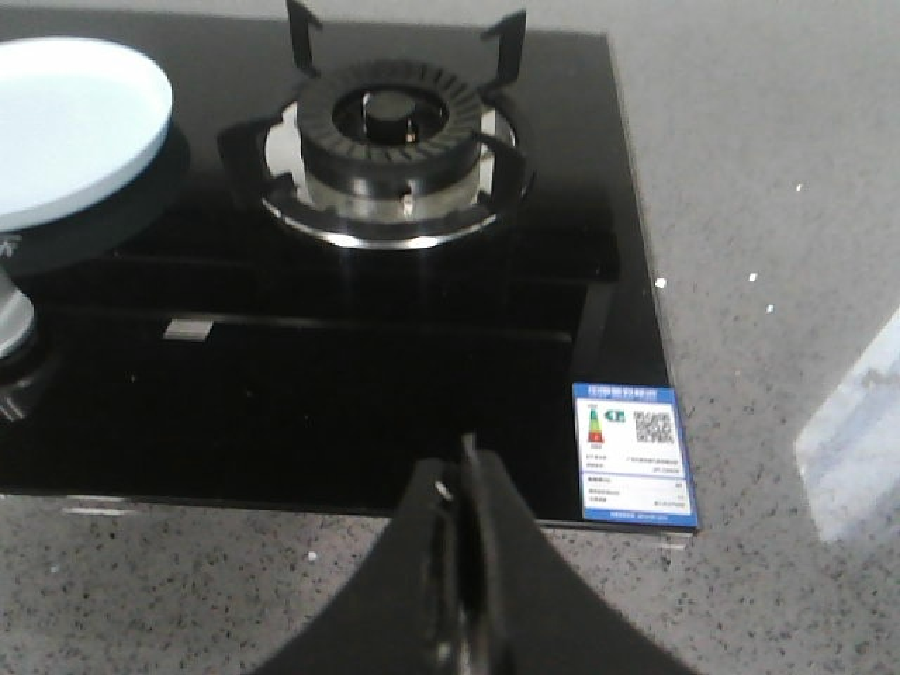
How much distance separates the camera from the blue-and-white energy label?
29.8 cm
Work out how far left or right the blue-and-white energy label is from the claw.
7.6 cm right
